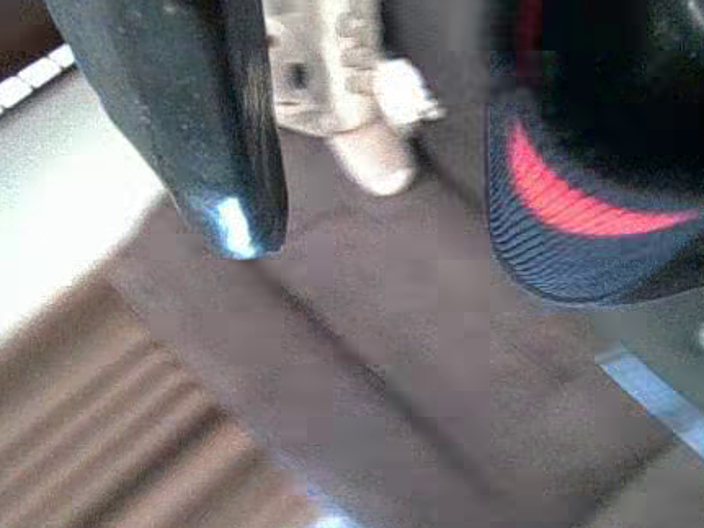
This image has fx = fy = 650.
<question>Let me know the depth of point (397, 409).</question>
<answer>~79.7 centimetres</answer>
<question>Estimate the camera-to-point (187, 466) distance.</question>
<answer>~98.9 centimetres</answer>
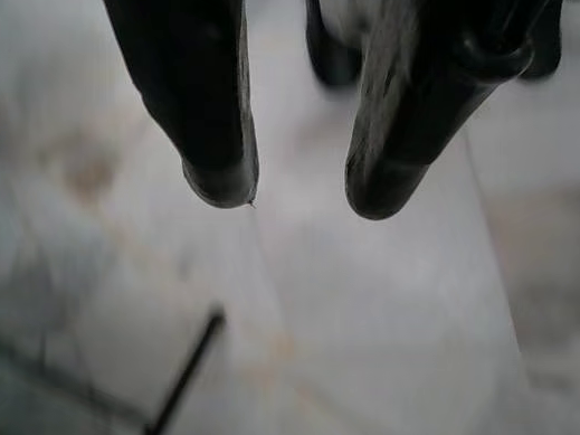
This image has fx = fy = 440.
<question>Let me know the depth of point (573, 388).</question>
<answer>~64.2 centimetres</answer>
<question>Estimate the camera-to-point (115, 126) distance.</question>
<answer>~63.9 centimetres</answer>
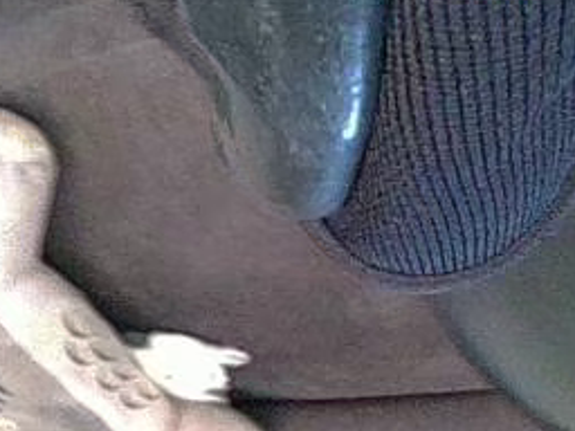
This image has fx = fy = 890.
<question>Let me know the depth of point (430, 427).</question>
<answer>~78.4 centimetres</answer>
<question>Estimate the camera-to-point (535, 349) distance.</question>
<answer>~31.6 centimetres</answer>
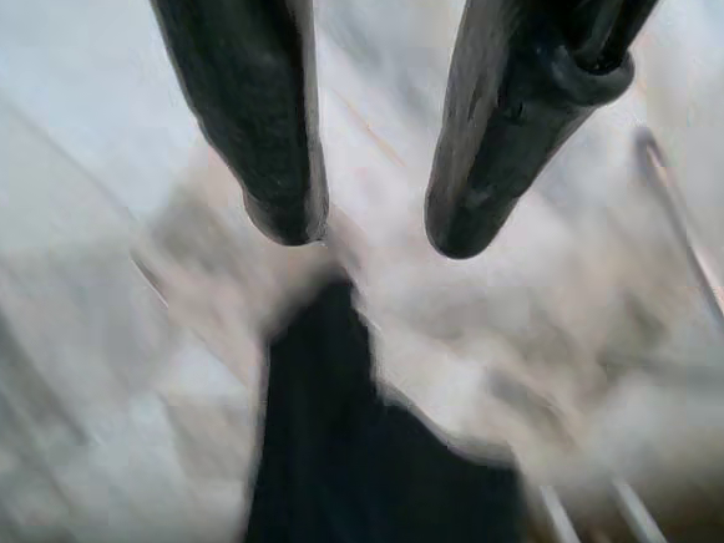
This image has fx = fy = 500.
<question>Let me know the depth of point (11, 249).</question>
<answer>~76.4 centimetres</answer>
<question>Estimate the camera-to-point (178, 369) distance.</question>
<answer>~86.2 centimetres</answer>
